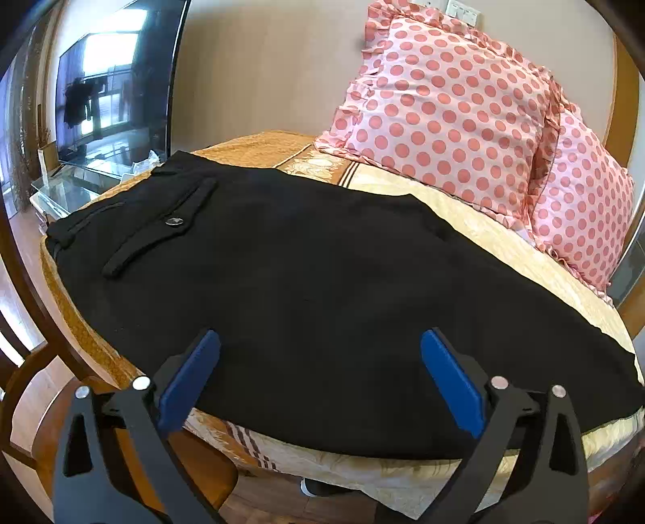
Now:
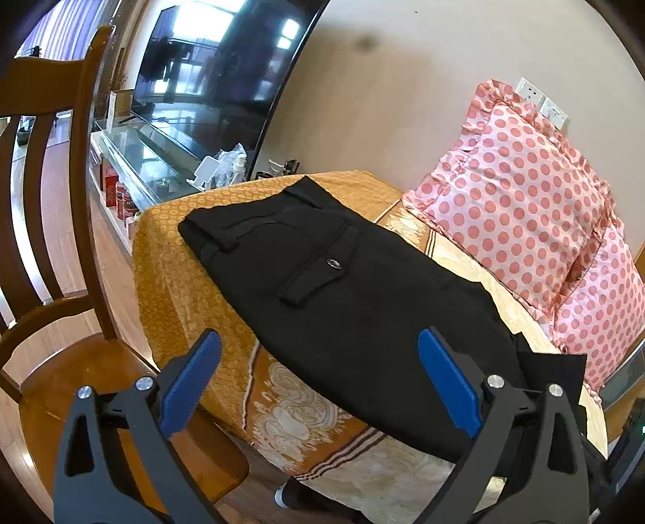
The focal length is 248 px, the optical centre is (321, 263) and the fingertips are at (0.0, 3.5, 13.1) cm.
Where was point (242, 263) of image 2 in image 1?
[76, 253]
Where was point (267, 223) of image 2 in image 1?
[111, 207]
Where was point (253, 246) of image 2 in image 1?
[89, 234]
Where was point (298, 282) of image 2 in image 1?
[119, 252]
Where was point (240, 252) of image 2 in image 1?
[76, 244]
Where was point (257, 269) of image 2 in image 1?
[87, 253]
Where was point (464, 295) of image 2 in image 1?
[388, 214]
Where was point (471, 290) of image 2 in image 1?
[400, 207]
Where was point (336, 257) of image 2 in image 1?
[179, 215]
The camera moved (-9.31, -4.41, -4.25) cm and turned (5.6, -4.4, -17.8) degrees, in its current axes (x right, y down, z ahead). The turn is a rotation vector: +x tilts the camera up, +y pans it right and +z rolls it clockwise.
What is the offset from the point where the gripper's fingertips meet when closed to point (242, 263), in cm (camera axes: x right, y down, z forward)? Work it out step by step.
In image 1: (76, 253)
Lens distortion: too large to triangulate
Depth by eye ≈ 16.0 cm
Right of the camera ≈ -5.3 cm
Down from the camera ≈ 0.0 cm
Offset = (right, down, depth) - fingertips = (-5.3, 0.0, 16.0) - (0.0, 3.5, 13.1) = (-5.3, -3.5, 2.9) cm
Is that point where the fingertips would close? no
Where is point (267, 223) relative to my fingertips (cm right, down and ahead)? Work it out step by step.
In image 1: (111, 207)
Lens distortion: too large to triangulate
Depth by eye ≈ 20.3 cm
Right of the camera ≈ -4.6 cm
Down from the camera ≈ -3.4 cm
Offset = (right, down, depth) - fingertips = (-4.6, -3.4, 20.3) - (0.0, 3.5, 13.1) = (-4.6, -6.9, 7.2) cm
Is that point where the fingertips would close? no
